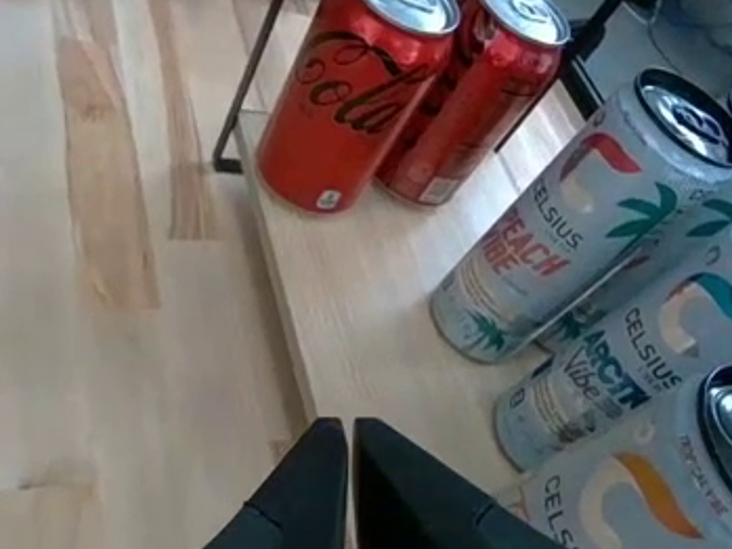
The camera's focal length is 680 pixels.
If I crop a thin strip at a time from the left side, which of the tall silver can at (657, 151) or the dark-topped can at (512, 34) stays in the picture longer?
=> The tall silver can
With a horizontal ruler's zero at the left edge of the photo, which has the larger reading, the tall silver can at (657, 151) or the dark-topped can at (512, 34)?
=> The tall silver can
